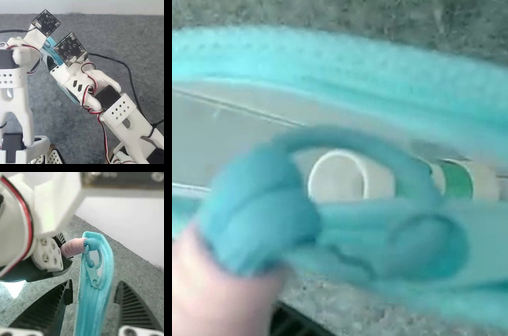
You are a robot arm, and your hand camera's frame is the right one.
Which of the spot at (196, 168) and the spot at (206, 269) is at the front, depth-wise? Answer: The spot at (206, 269), it seems.
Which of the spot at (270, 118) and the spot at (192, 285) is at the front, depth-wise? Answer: The spot at (192, 285), it seems.
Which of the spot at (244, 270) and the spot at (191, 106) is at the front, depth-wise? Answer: The spot at (244, 270), it seems.
